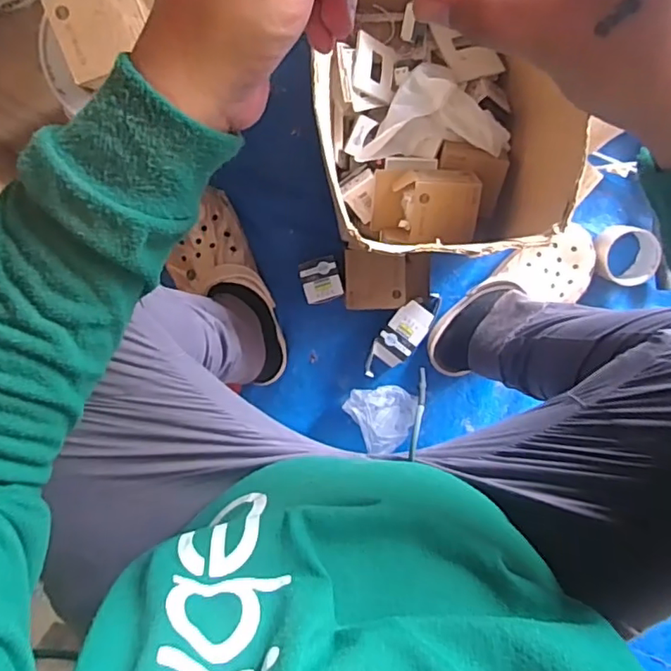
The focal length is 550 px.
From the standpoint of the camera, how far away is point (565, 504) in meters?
0.42

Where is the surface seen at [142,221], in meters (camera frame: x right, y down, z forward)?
(-0.083, -0.051, 0.241)

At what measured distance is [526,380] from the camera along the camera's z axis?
60.5cm

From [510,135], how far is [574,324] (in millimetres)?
295

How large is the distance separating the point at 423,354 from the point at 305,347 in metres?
0.18

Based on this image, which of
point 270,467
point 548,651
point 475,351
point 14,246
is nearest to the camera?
point 14,246

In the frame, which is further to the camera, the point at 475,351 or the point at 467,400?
the point at 467,400

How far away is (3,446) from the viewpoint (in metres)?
0.28

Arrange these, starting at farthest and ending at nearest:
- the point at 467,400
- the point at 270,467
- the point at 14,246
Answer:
the point at 467,400 > the point at 270,467 > the point at 14,246

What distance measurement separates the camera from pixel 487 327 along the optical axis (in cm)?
69.7

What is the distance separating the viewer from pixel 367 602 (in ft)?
1.08

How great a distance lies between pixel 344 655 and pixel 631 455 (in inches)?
9.64

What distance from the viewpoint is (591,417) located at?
417mm

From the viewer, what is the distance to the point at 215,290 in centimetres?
73.6

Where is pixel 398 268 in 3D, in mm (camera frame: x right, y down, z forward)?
(89, -96, 763)

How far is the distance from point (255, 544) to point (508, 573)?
0.498 ft

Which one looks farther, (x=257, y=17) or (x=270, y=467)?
(x=270, y=467)

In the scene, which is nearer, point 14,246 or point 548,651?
point 14,246

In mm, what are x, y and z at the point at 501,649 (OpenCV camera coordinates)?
(83, 154, 283)

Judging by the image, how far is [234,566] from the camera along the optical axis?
336 mm

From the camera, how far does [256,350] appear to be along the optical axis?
27.96 inches

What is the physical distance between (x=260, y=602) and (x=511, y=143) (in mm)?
628

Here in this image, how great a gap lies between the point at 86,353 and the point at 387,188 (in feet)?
1.63
